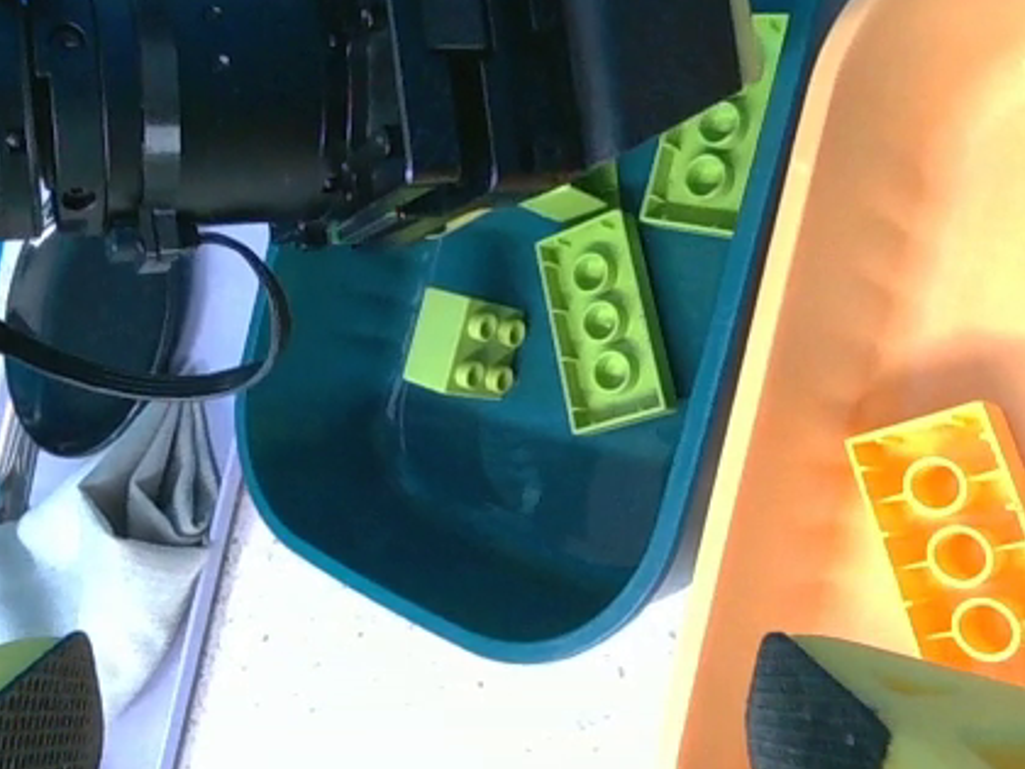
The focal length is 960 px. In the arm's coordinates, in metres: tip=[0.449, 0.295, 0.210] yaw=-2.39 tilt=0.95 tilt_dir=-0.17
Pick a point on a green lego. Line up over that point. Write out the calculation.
Green lego: pixel (613, 369)
Spot straight below the gripper: (902, 609)
Error right in the image ≈ -0.076 m
Error up in the image ≈ 0.068 m
Image right, in the arm's axes = (cos(yaw), sin(yaw)) = (cos(-2.39), sin(-2.39)) = (-0.731, -0.683)
Image up, in the arm's axes = (-sin(yaw), cos(yaw)) = (0.683, -0.731)
Move = error right * image right + error up * image up = -0.076 * (-0.731, -0.683) + 0.068 * (0.683, -0.731) = (0.102, 0.002) m
Target = tip + move = (0.449, 0.295) + (0.102, 0.002) = (0.551, 0.297) m
Distance to move = sqrt(0.102^2 + 0.002^2) = 0.102 m
Lined up already (within 0.02 m)? 0.102 >= 0.02, so no
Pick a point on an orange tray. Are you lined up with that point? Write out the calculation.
Orange tray: pixel (994, 62)
Spot straight below the gripper: (902, 609)
Error right in the image ≈ 0.036 m
Error up in the image ≈ 0.128 m
Image right, in the arm's axes = (cos(yaw), sin(yaw)) = (cos(-2.39), sin(-2.39)) = (-0.731, -0.683)
Image up, in the arm's axes = (-sin(yaw), cos(yaw)) = (0.683, -0.731)
Move = error right * image right + error up * image up = 0.036 * (-0.731, -0.683) + 0.128 * (0.683, -0.731) = (0.061, -0.118) m
Target = tip + move = (0.449, 0.295) + (0.061, -0.118) = (0.510, 0.177) m
Distance to move = sqrt(0.061^2 + (-0.118)^2) = 0.133 m
Lined up (within 0.02 m)? 0.133 >= 0.02, so no
